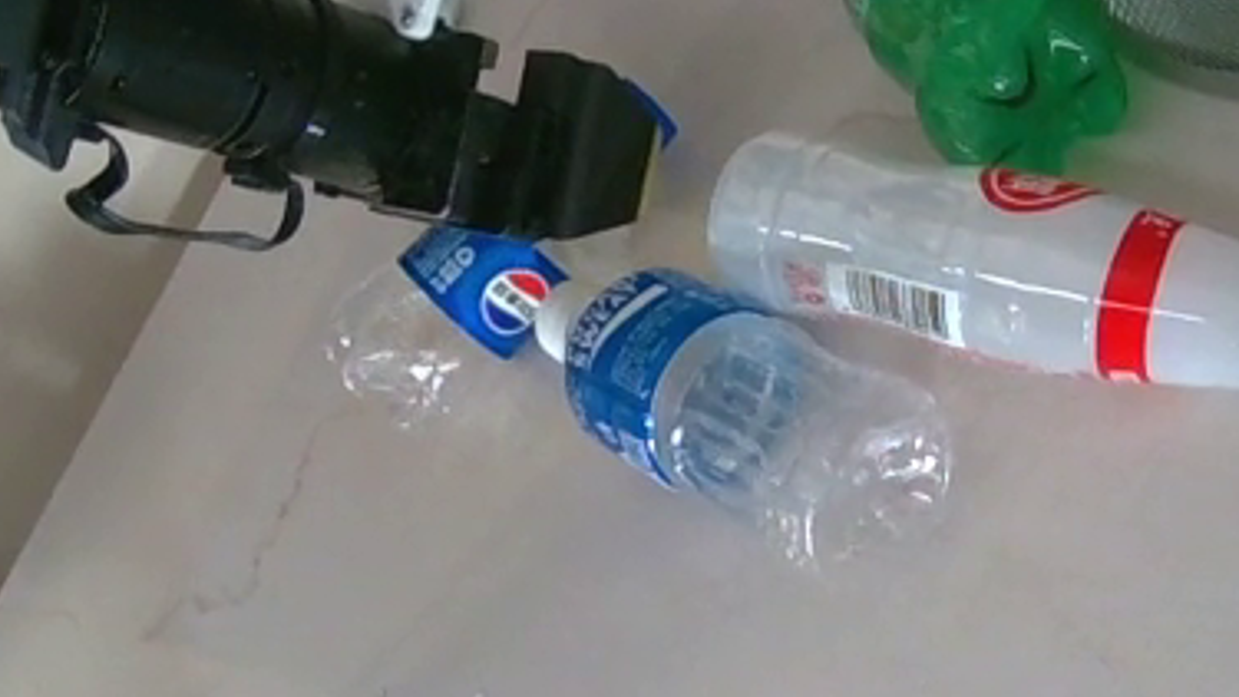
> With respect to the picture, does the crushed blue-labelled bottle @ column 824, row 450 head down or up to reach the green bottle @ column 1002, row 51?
up
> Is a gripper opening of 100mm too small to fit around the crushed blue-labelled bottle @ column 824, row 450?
no
